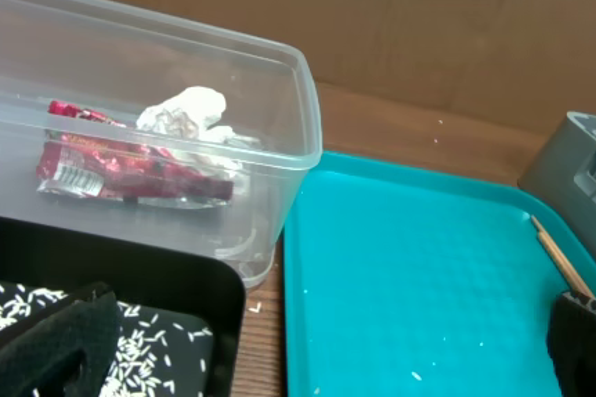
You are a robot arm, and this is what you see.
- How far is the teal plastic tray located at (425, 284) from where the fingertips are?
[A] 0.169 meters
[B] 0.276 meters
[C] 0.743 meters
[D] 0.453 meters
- B
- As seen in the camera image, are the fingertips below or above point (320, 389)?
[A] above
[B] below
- A
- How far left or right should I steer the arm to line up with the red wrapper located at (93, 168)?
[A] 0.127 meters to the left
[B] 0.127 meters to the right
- A
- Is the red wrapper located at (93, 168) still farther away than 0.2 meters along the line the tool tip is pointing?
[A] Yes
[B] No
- B
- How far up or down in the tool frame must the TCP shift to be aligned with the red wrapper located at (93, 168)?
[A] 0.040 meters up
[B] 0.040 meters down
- B
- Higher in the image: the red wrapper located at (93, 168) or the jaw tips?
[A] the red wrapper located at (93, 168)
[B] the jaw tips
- A
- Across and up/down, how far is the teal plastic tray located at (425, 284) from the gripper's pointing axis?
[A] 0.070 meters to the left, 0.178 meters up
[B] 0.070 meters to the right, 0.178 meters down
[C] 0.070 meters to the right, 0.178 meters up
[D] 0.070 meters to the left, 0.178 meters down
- B
